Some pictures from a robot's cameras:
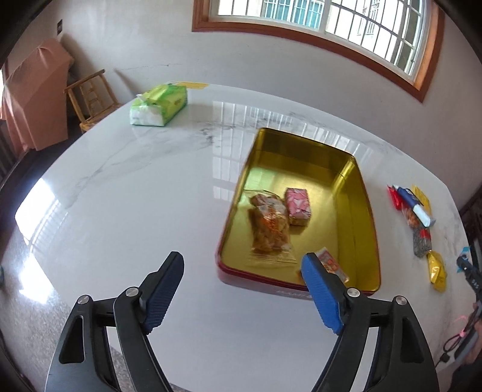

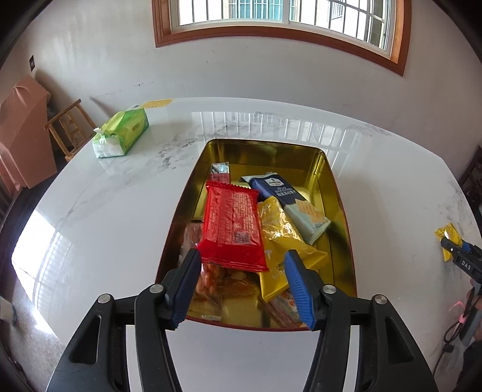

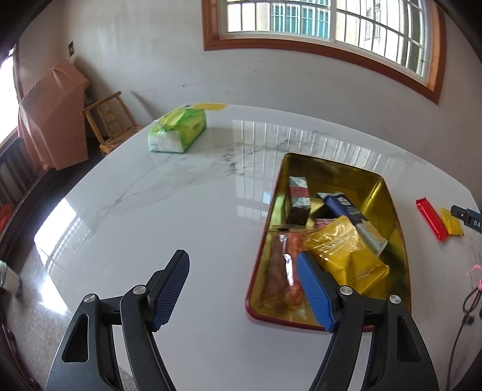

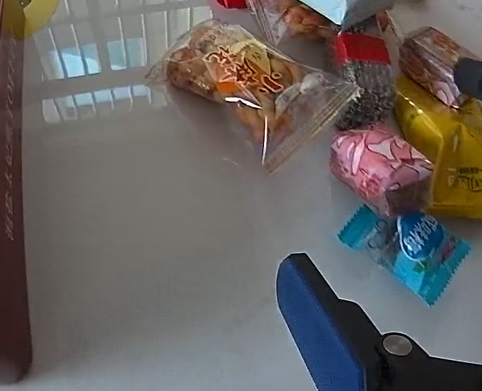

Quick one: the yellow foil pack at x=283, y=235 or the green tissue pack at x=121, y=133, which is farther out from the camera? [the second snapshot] The green tissue pack.
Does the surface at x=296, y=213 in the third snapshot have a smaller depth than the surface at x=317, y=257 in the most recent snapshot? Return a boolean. False
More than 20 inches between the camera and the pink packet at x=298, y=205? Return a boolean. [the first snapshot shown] False
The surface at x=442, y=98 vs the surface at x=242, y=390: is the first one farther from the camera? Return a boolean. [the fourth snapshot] True
